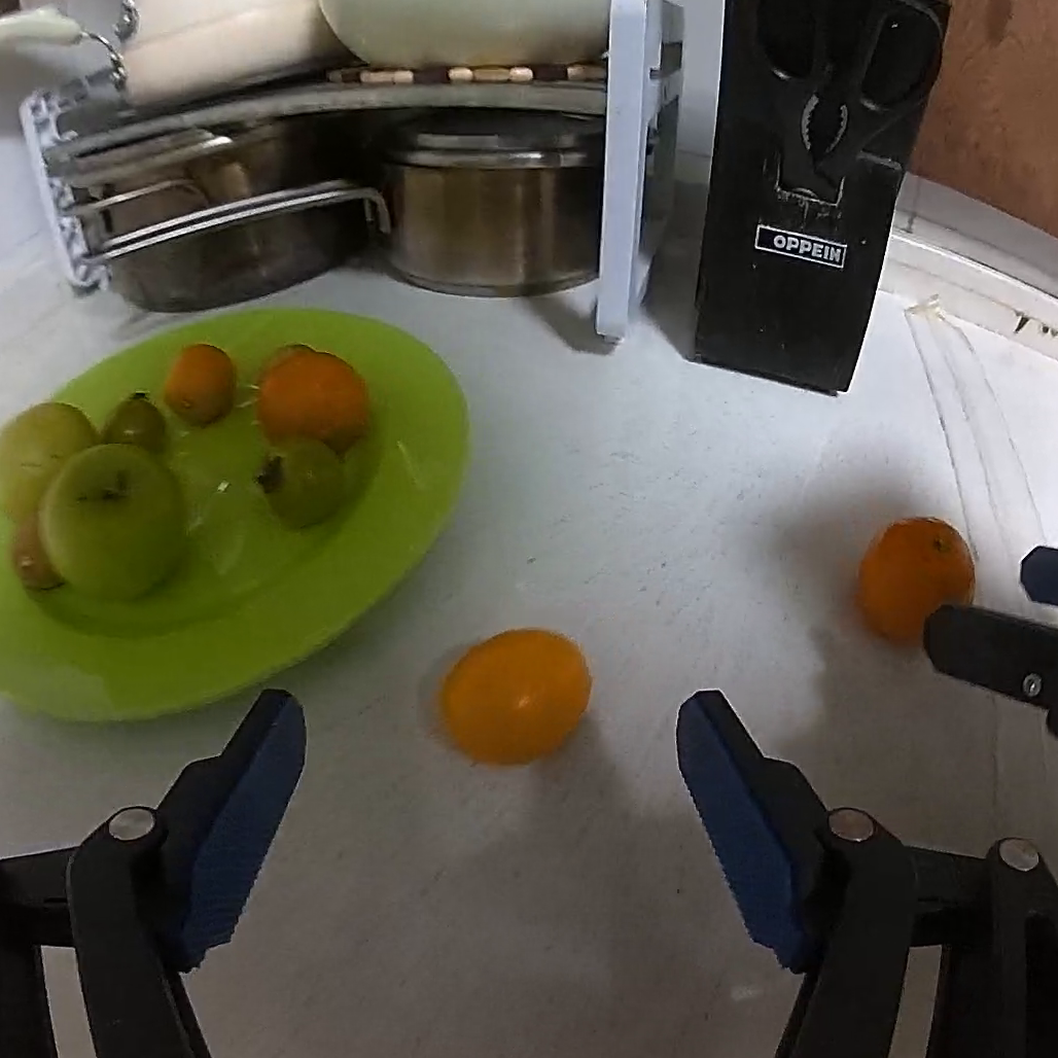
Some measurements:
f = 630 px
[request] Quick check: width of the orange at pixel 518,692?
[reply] Around 3.7 cm
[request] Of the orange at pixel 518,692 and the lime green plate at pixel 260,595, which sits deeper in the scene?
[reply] The lime green plate
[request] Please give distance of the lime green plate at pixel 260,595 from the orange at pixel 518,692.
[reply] Around 8.9 cm
